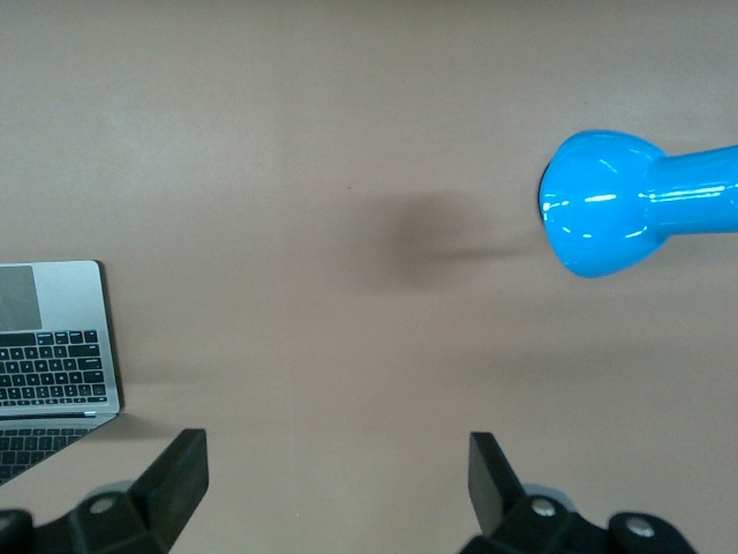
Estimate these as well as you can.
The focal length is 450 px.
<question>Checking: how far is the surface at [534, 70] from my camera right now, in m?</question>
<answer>around 0.539 m</answer>
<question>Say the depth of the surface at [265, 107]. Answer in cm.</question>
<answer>around 54.5 cm</answer>
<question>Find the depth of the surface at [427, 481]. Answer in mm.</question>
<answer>around 630 mm</answer>
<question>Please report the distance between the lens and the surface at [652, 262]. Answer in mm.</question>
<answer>around 580 mm</answer>
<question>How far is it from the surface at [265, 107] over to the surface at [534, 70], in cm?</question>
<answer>around 33.1 cm</answer>
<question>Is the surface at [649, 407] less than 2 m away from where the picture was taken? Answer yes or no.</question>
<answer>yes</answer>
